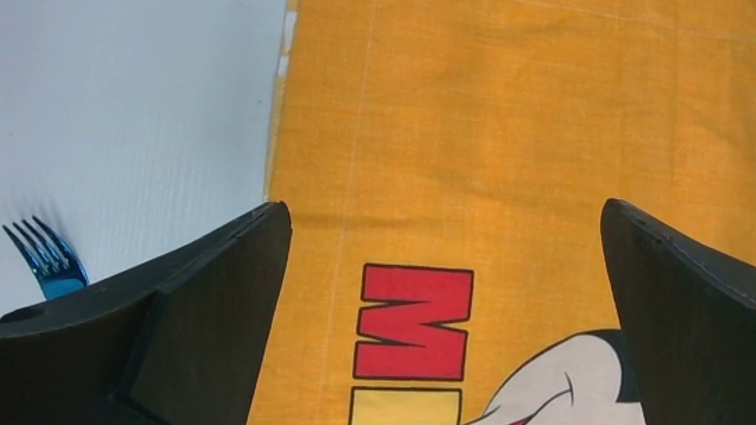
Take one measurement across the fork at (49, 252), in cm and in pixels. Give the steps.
Real size ≈ 2.3 cm
Edge pixels: (28, 265), (65, 243)
Apparent size = √((65 − 28)² + (265 − 243)²) = 43 px
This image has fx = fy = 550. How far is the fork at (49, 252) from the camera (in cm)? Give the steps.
Depth = focal length × real size / apparent size = 550 × 2.3 / 43 = 29.4 cm
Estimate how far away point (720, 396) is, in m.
0.085
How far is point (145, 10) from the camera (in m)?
0.321
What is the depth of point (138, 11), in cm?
32.0
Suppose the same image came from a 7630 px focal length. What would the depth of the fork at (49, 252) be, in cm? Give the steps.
Depth = focal length × real size / apparent size = 7630 × 2.3 / 43 = 408.1 cm
